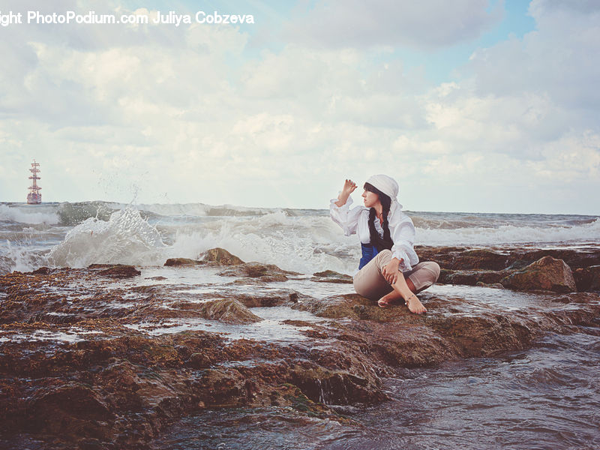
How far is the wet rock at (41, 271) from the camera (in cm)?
775.8
